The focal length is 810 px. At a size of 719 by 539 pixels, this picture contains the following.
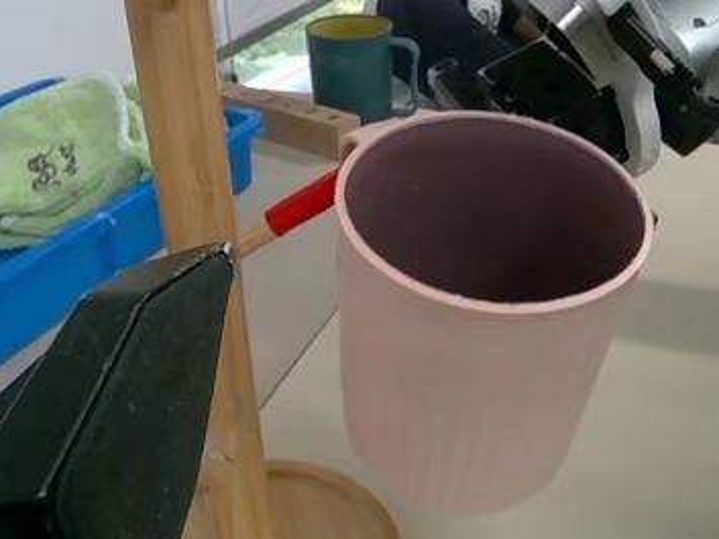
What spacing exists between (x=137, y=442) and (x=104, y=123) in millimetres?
574

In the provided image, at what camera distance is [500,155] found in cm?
25.9

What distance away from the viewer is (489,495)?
0.877 ft

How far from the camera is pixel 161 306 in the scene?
0.265 ft

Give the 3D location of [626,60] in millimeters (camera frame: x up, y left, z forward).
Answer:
(78, -98, 287)

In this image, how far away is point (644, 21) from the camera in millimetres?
278

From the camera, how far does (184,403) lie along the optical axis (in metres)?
0.087

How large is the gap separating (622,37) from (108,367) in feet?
0.827

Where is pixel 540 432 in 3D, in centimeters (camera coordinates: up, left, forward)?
(-5.0, -5.6, 24.6)

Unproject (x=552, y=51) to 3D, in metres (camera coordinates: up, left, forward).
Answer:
(0.080, -0.071, 0.289)

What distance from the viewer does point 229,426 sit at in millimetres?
289

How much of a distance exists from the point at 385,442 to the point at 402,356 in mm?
46

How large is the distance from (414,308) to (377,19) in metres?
0.631

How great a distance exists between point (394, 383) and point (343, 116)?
0.539 m

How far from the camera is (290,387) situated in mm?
459

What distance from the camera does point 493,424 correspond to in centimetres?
23.7

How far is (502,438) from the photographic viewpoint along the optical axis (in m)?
0.242
